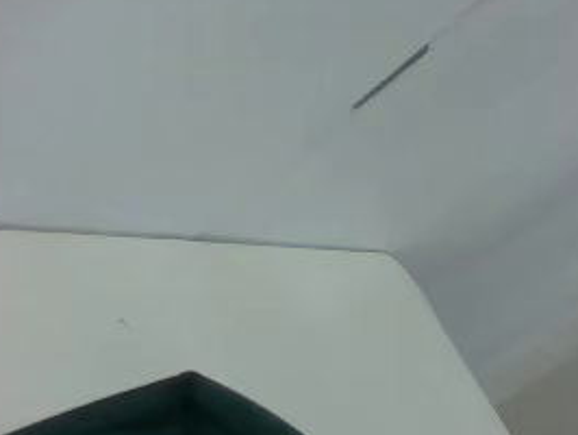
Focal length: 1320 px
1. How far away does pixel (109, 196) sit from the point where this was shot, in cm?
54.7 cm, roughly.
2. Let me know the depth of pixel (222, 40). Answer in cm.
Depth: 48.4 cm.
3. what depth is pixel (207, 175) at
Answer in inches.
I'd say 22.8 in.
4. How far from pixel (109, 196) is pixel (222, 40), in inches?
I get 3.8 in.
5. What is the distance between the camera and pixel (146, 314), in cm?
Depth: 56.8 cm.
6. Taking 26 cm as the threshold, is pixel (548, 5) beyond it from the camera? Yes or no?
Yes
